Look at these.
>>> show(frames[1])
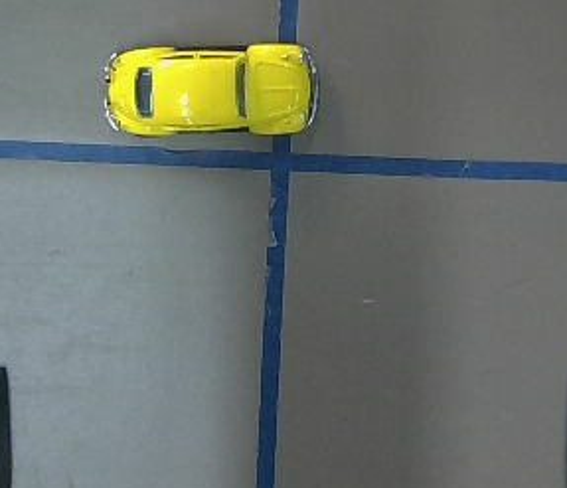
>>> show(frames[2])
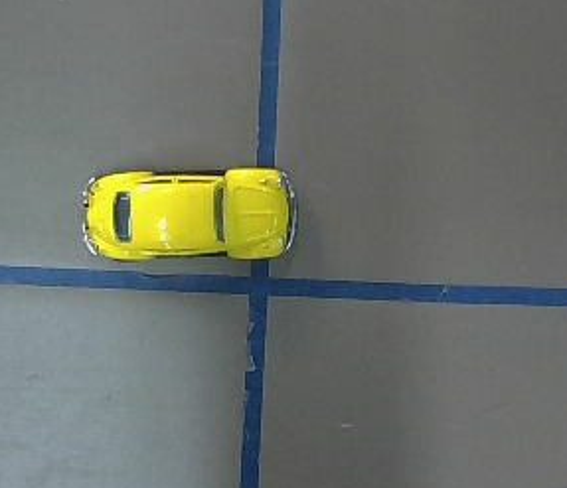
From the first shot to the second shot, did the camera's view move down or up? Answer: up
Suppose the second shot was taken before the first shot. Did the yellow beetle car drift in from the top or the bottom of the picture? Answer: the bottom
